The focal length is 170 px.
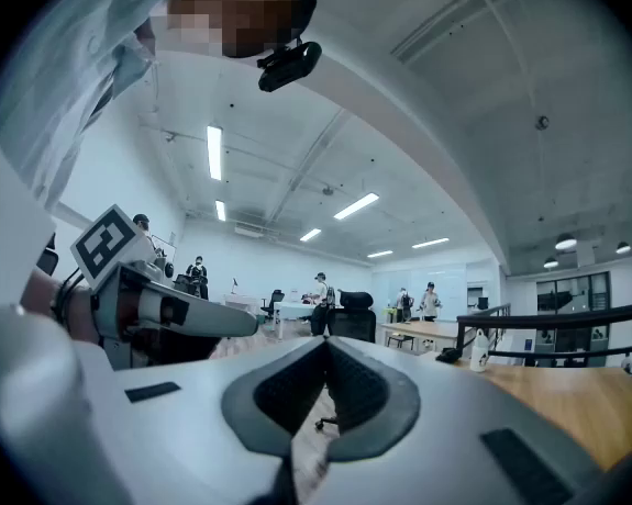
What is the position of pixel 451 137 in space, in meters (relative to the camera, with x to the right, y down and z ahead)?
(1.924, -1.696, 1.653)

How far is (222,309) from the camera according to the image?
0.135m

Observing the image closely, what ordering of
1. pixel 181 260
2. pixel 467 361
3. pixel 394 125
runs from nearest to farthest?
pixel 467 361
pixel 394 125
pixel 181 260

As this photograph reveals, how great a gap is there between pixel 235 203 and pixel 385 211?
14.242 ft

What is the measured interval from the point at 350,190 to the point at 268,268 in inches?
143.47

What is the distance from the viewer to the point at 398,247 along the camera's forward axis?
605.4 cm

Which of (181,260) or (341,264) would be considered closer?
(181,260)

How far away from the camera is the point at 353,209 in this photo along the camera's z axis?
314.4cm

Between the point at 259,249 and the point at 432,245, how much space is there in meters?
6.154

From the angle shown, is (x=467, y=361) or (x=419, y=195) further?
(x=419, y=195)

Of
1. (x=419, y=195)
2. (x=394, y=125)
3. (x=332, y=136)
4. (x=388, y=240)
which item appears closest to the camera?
(x=394, y=125)

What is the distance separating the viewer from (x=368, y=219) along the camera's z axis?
4.966 m

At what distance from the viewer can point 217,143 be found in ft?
6.035

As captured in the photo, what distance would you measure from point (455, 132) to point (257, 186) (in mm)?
4064

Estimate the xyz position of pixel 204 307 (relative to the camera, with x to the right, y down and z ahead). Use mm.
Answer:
(-96, 47, 125)

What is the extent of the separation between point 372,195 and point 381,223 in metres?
2.709

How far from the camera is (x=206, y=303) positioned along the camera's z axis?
0.127 metres

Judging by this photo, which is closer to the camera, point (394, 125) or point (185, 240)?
point (394, 125)

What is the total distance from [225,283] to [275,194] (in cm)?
316.7

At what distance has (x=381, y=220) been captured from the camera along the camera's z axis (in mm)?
4919

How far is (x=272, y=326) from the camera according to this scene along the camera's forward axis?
4.160m

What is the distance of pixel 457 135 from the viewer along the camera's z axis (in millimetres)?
1675

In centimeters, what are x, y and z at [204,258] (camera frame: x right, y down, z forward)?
(-355.6, 18.6, 480.2)
